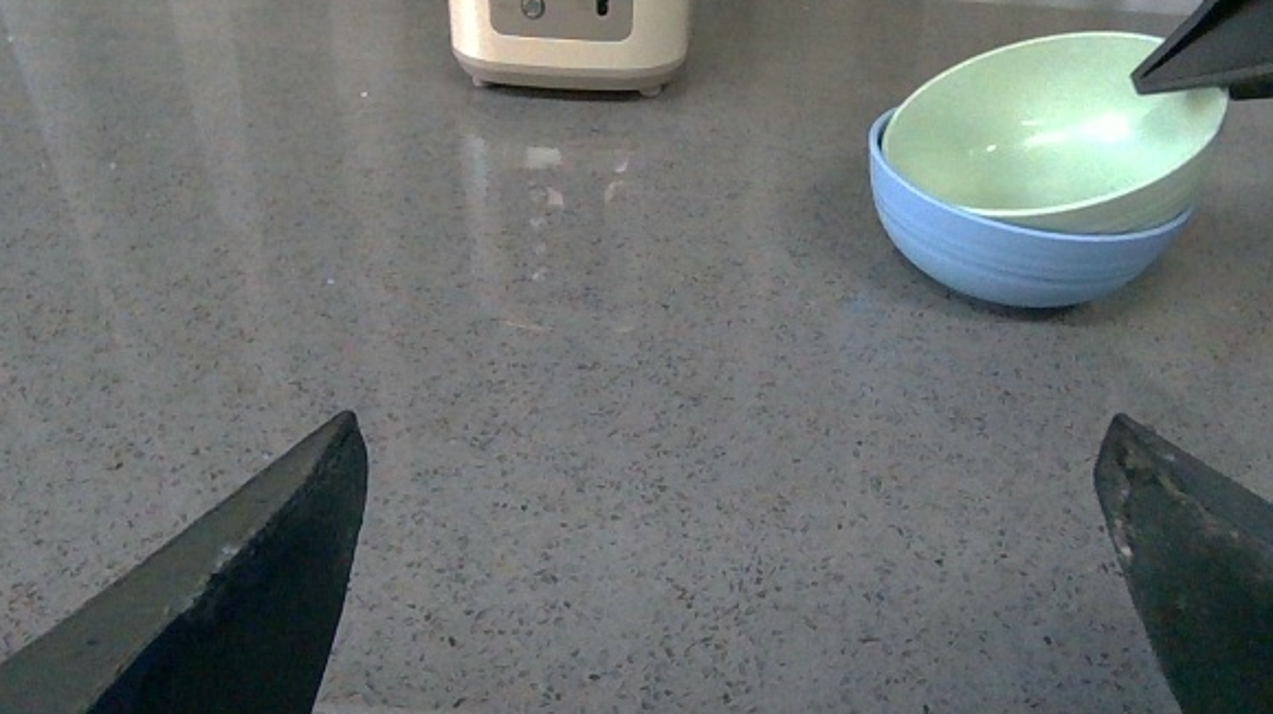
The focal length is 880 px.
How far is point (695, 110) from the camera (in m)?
0.56
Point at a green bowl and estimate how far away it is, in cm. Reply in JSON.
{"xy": [1034, 137], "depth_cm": 43.1}
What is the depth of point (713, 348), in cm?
35.3
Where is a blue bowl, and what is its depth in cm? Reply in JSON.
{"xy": [990, 260], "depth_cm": 34.6}
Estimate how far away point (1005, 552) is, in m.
0.27
